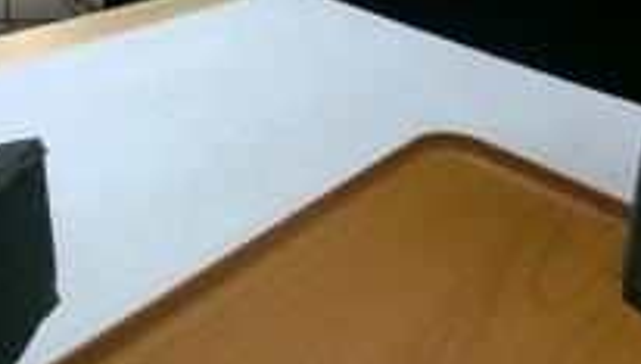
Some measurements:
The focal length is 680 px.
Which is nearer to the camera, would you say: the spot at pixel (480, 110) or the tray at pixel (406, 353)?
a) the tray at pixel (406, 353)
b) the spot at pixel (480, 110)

a

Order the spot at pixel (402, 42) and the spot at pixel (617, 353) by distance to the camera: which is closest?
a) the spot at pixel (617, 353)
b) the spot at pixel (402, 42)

a

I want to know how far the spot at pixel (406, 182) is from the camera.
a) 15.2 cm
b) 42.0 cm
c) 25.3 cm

b

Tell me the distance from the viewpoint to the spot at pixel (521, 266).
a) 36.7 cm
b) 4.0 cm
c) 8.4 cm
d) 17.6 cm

a

